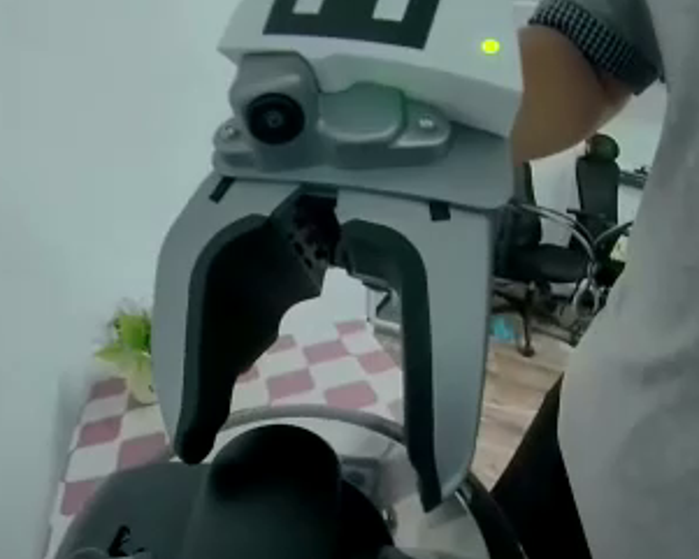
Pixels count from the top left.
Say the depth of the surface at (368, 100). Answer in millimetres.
133
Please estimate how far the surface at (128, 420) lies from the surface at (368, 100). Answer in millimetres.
595
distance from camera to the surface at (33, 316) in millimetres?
471
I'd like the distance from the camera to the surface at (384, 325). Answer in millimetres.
2029
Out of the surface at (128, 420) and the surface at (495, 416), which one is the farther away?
surface at (495, 416)
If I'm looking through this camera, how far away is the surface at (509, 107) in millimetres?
130
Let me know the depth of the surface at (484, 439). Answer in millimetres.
1374
